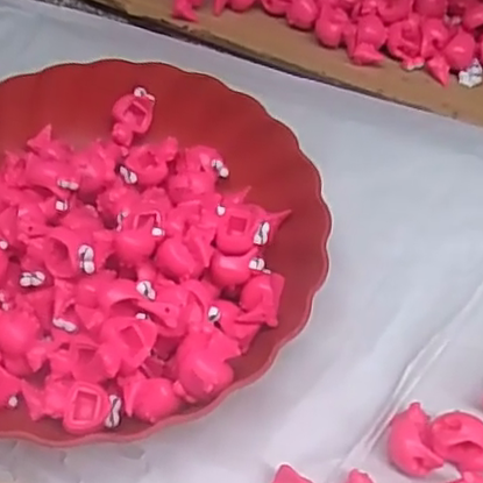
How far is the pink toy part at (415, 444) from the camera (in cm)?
33.5
